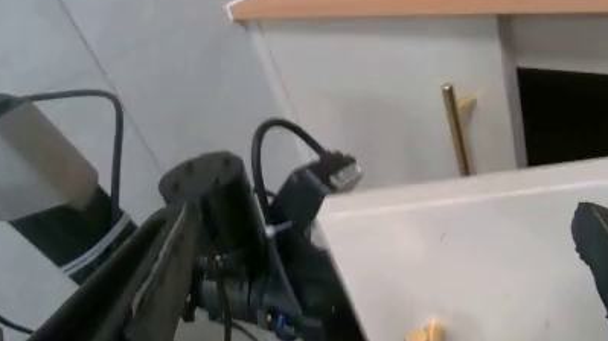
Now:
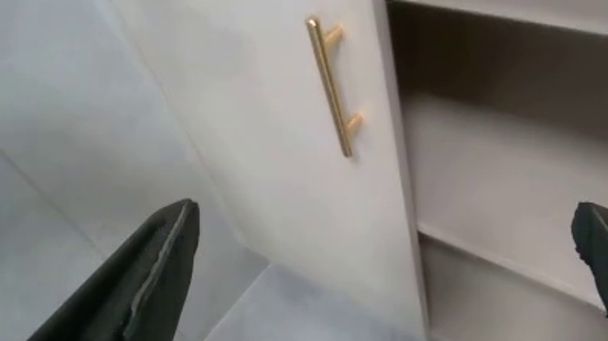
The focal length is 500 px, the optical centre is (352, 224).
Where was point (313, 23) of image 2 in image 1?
[447, 88]
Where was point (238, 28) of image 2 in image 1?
[384, 103]
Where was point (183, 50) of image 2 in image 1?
[336, 127]
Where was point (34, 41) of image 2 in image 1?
[221, 117]
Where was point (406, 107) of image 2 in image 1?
hidden
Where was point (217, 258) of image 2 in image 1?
hidden
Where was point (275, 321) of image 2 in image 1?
out of view
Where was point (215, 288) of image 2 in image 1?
out of view
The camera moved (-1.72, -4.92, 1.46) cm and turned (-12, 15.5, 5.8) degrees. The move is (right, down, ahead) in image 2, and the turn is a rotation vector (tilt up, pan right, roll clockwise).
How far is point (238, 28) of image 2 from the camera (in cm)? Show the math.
In image 1: (384, 103)
Lens distortion: small
Without the rotation = (384, 103) rotated by (12, -15.5, -5.8) degrees = (224, -16)
Parallax in y = -16 − 28 = -44 px
Pixels from centre = -16 − 224 = -240 px
Depth = (focal length × move down − pixels from centre × move ahead) ÷ parallax = (500 × (-4.92) − (-240) × 1.46) ÷ (-44) = (-2460 − (-350.4)) ÷ (-44) = -2109.6 ÷ (-44) = 47.9 cm
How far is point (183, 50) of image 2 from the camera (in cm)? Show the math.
In image 1: (336, 127)
Lens distortion: small
Without the rotation = (336, 127) rotated by (12, -15.5, -5.8) degrees = (173, 13)
Parallax in y = 13 − 50 = -37 px
Pixels from centre = 13 − 224 = -211 px
Depth = (focal length × move down − pixels from centre × move ahead) ÷ parallax = (500 × (-4.92) − (-211) × 1.46) ÷ (-37) = (-2460 − (-308.06)) ÷ (-37) = -2151.94 ÷ (-37) = 58.2 cm
